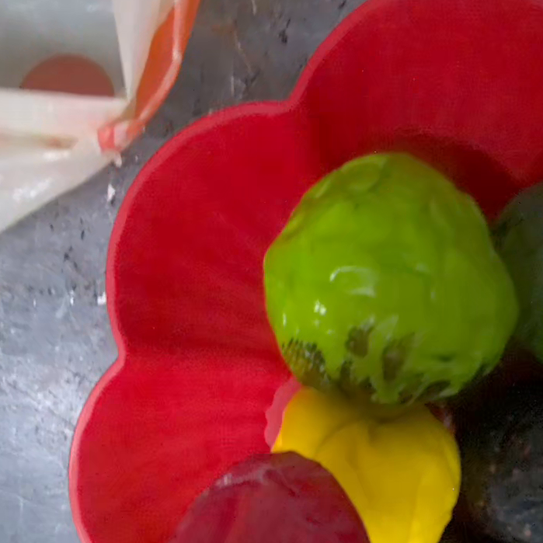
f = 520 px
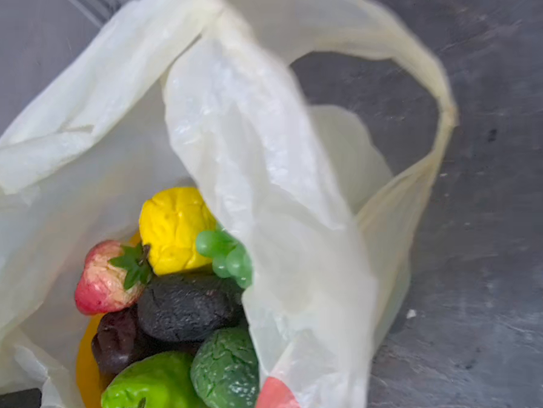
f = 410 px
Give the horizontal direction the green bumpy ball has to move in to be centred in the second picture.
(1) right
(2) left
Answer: 1
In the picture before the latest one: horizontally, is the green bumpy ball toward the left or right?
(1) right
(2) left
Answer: 1
